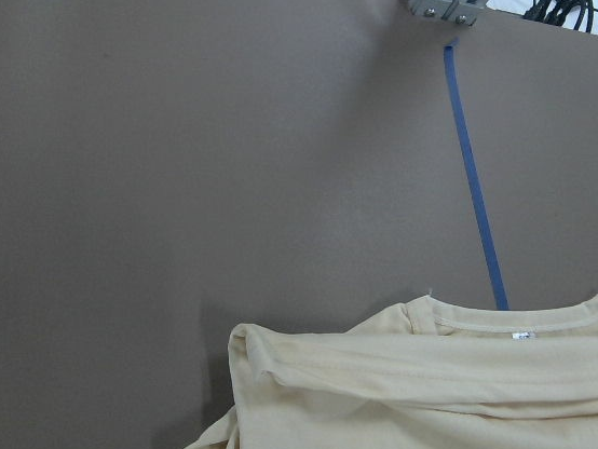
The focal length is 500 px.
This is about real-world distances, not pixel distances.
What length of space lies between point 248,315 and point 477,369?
15.7 cm

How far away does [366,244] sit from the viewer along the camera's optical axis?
13.65 inches

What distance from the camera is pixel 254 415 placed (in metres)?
0.282

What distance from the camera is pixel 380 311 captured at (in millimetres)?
331

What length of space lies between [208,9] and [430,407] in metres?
0.325

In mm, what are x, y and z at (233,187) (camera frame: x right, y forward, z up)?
(-43, 333, 25)

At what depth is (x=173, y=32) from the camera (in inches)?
14.37

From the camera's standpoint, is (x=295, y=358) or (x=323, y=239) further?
(x=323, y=239)

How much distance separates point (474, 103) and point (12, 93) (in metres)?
0.350

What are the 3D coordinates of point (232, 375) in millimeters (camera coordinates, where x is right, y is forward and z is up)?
(-37, 280, -83)

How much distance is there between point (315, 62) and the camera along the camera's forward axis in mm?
394

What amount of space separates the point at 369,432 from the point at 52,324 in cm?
18.9

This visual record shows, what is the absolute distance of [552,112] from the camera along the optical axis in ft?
1.491

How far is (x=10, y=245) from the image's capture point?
0.280 m

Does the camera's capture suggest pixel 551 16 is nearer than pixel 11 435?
No

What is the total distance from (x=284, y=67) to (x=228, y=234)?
14.6 centimetres

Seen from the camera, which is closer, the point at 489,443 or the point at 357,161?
the point at 489,443

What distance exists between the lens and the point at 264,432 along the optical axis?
281 millimetres

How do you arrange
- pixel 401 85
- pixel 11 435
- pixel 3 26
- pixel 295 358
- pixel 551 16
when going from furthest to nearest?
pixel 551 16, pixel 401 85, pixel 3 26, pixel 295 358, pixel 11 435

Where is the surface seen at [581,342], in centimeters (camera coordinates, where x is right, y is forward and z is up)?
(20.4, 36.2, -8.6)

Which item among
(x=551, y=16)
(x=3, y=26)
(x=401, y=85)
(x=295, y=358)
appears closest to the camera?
(x=295, y=358)

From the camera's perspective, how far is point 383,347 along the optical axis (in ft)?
1.046

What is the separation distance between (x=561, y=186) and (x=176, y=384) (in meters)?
0.346
